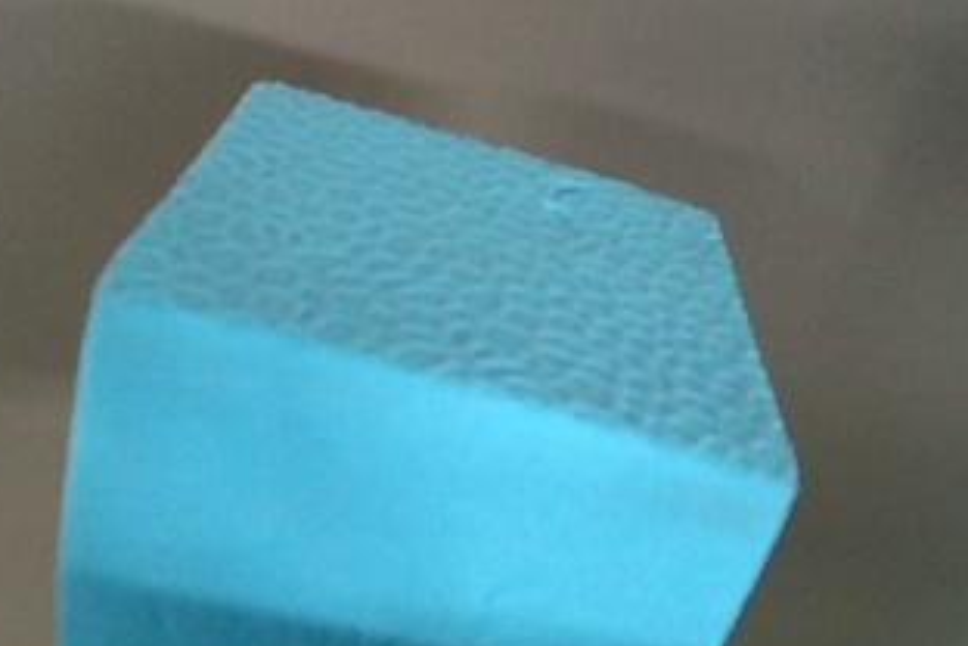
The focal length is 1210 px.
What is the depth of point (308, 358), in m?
0.09
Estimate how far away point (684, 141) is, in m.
0.22
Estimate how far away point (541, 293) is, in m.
0.11
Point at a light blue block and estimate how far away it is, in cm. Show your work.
Position in the image: (432, 482)
Opposite edges: (75, 425), (739, 609)
Size in pixels = sqrt((739 - 75)^2 + (609 - 425)^2) = 689 px
Physical size ≈ 5.7 cm
Distance = focal length * physical size / size in pixels = 1210 * 5.7 / 689 = 10.0 cm
